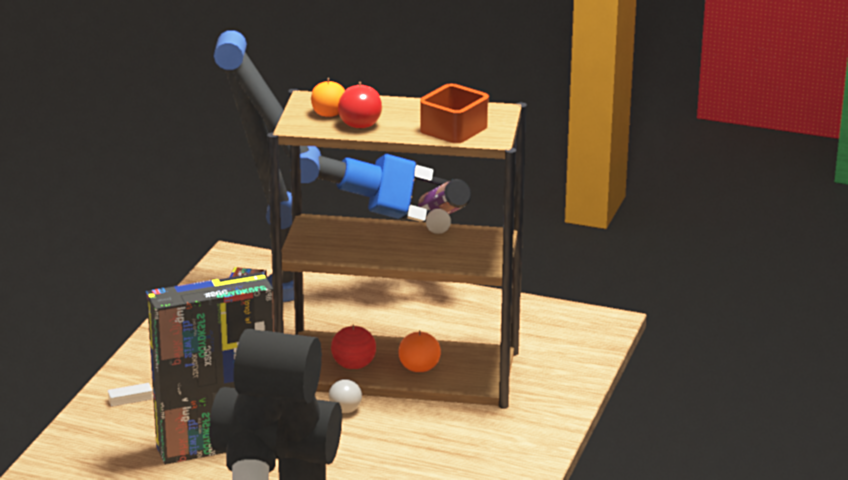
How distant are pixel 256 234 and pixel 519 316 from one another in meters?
2.387

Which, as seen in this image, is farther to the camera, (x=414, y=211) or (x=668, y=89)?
(x=668, y=89)

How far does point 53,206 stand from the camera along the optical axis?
6248 millimetres

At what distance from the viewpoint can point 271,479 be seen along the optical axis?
3.491 metres

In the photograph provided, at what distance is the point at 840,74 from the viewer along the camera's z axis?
6.585 metres

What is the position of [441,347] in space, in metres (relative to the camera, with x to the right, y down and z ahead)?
(0.031, 0.193, 3.833)

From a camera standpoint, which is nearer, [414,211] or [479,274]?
[479,274]

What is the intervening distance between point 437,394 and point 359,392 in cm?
14.1

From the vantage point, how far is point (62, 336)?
5.589 meters

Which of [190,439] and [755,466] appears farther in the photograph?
[755,466]

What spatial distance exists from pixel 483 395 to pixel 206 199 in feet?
8.968

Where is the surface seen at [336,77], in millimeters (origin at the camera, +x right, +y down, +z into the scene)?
(-290, -538, 7089)

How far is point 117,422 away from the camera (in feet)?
11.941

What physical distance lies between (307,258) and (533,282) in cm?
228.6

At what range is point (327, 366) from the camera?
3773 mm

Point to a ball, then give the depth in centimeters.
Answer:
(438, 221), 368.5 centimeters

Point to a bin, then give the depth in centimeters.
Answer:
[454,113], 345.8 centimeters

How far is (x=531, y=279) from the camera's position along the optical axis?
19.273ft

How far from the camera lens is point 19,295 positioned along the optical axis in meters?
5.780
